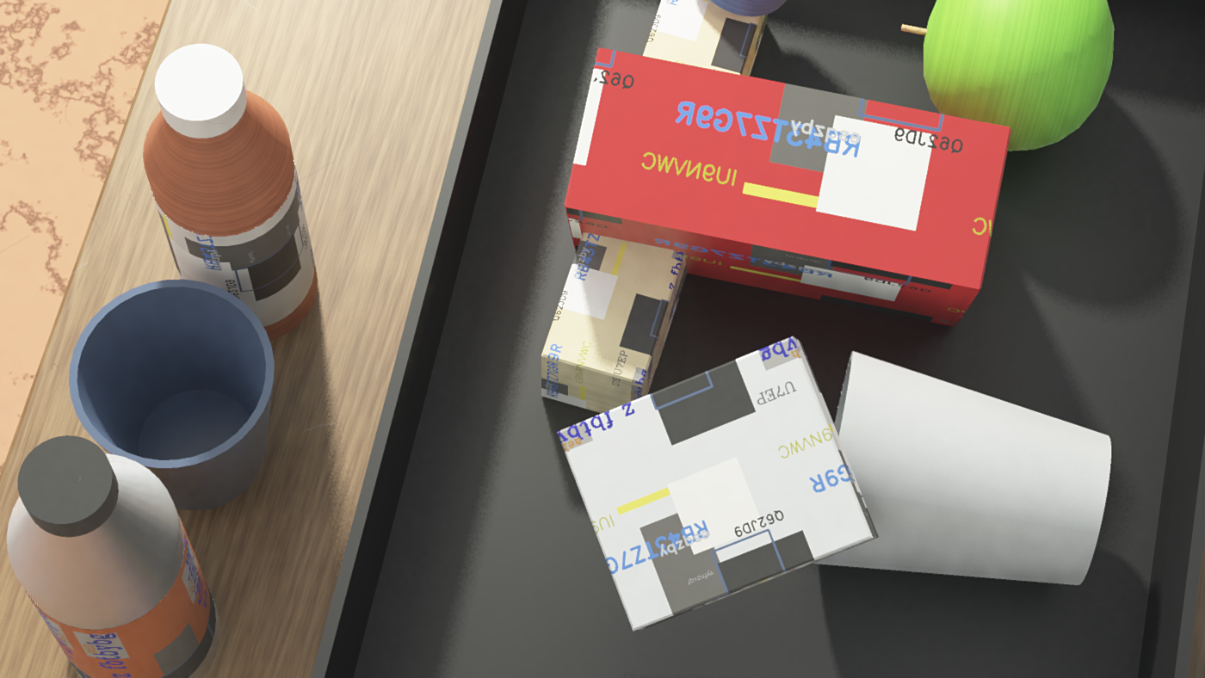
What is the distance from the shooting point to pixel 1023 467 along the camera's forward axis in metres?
0.92

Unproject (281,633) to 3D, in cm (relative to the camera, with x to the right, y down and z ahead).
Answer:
(-12.3, 11.3, 96.4)

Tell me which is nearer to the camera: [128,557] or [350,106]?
[128,557]

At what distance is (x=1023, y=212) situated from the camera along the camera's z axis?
3.404 ft

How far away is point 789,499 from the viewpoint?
88.2 centimetres

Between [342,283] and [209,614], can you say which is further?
[342,283]

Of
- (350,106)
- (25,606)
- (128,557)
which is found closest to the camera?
(128,557)

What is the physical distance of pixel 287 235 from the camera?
3.106 feet

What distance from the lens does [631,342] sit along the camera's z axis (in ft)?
3.17

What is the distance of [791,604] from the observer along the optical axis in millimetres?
970

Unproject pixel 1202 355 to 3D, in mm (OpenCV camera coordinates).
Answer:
(228, 6, 961)

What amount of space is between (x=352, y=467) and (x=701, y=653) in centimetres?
15.6

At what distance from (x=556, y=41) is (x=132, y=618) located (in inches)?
13.16

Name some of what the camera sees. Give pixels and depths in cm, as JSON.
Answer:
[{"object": "cup", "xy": [178, 387], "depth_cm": 99.4}]

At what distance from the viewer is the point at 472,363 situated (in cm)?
100.6

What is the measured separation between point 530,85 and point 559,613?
0.754 ft

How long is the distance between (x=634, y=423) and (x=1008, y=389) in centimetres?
18.8

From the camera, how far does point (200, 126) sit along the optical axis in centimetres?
86.5
